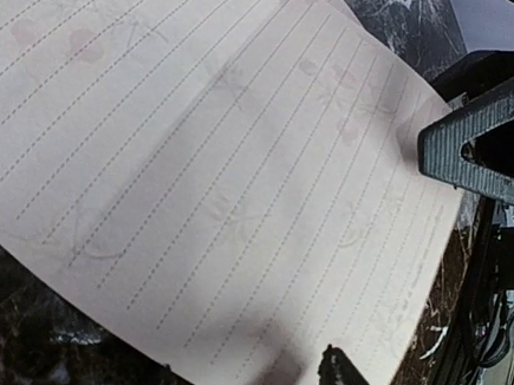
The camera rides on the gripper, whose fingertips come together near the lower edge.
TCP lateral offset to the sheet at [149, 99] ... Left: 2.6 cm
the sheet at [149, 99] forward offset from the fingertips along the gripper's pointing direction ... 3.6 cm
